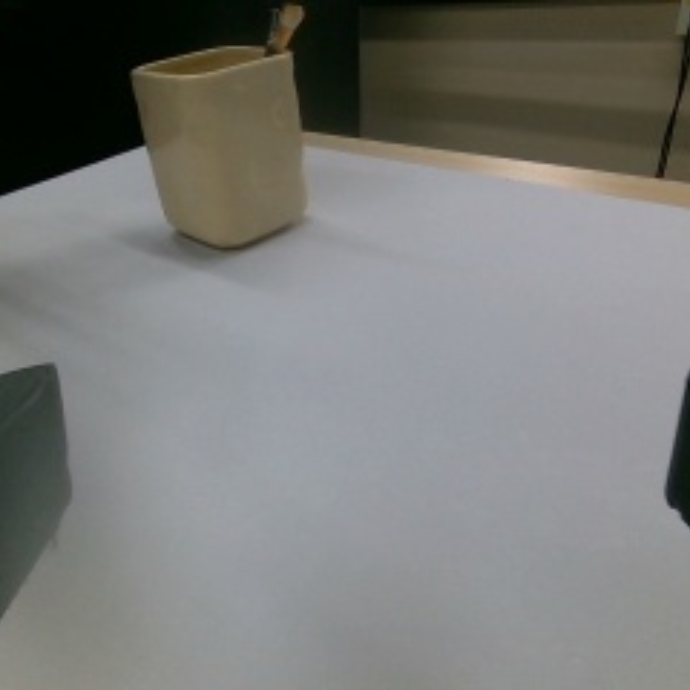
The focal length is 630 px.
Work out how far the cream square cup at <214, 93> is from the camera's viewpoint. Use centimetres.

about 35.5 cm

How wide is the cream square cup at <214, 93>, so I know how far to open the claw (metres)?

about 0.096 m

